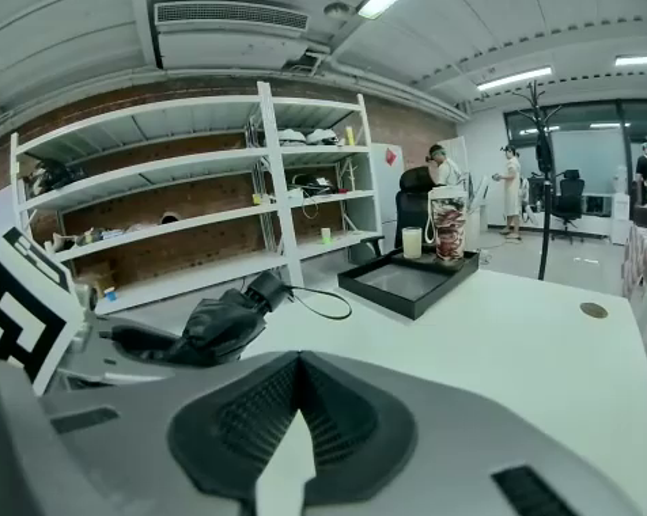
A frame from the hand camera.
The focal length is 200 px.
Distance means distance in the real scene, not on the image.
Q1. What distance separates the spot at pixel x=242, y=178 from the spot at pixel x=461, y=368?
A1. 2.15 m

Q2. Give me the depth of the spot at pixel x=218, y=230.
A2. 1.86 m

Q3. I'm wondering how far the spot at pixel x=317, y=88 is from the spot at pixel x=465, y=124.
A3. 3.93 m

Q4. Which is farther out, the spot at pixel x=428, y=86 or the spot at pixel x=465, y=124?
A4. The spot at pixel x=465, y=124

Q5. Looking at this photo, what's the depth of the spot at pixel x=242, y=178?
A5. 1.88 m

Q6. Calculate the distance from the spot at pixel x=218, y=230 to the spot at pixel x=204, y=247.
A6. 0.22 m

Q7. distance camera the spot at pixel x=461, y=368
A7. 0.22 m

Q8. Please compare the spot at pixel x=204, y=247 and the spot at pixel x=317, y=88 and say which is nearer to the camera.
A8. The spot at pixel x=204, y=247

